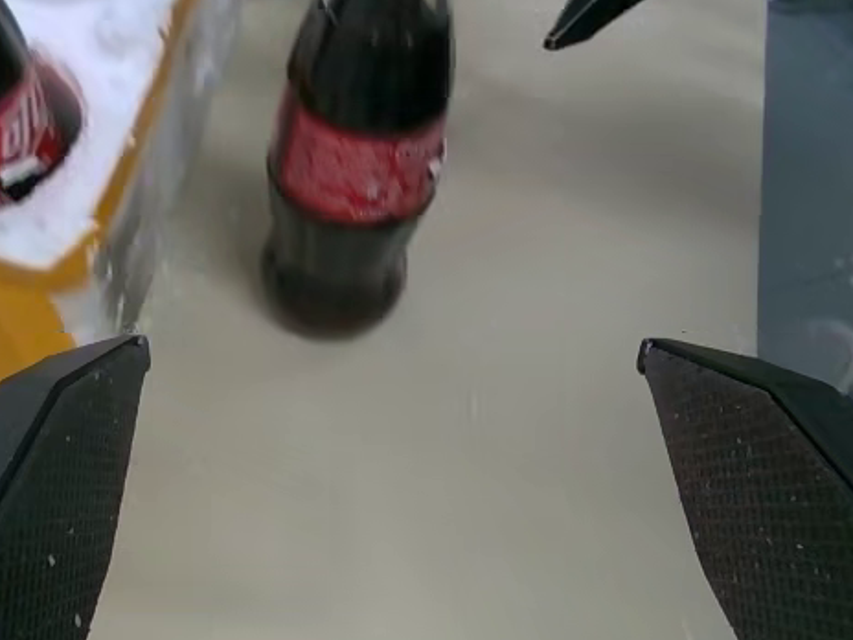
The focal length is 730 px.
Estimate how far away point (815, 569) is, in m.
0.066
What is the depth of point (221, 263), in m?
0.291
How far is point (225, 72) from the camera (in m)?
0.346
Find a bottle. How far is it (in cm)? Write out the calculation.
Position in the image: (355, 157)
Edges: (289, 86), (446, 103)
Size in pixels = sqrt((446 - 289)**2 + (103 - 86)**2) = 158 px
Physical size ~ 4.4 cm
Depth = focal length * physical size / size in pixels = 730 * 4.4 / 158 = 20.3 cm
